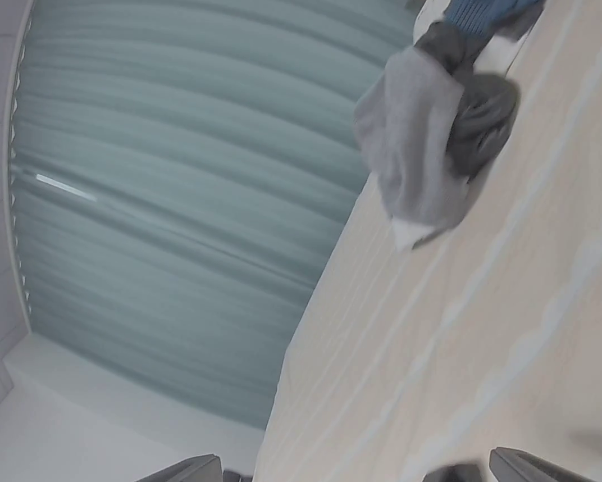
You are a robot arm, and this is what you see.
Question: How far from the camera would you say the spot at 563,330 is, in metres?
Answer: 0.10

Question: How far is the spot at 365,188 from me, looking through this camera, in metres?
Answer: 1.08

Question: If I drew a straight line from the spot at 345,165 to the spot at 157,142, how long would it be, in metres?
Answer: 1.01

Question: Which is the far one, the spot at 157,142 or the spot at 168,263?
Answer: spot at 168,263

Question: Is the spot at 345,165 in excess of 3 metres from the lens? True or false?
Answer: False.

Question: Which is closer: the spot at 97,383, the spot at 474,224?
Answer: spot at 474,224

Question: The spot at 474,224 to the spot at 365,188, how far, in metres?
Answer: 0.88

